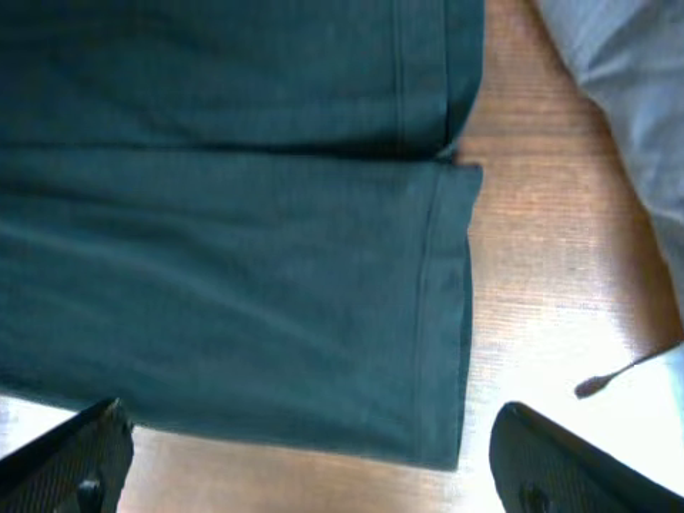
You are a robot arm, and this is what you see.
Give me the difference in range between pixel (574, 213) and pixel (570, 473), the first being farther.
Options: 0.094 m | 0.161 m
0.161 m
Give me the difference in range between pixel (428, 309) and pixel (641, 198), the first being farther.
Options: 0.040 m | 0.026 m | 0.017 m
0.040 m
Give me the difference in range between pixel (131, 472) and pixel (570, 227), the first being farther.
Options: 0.059 m | 0.034 m
0.059 m
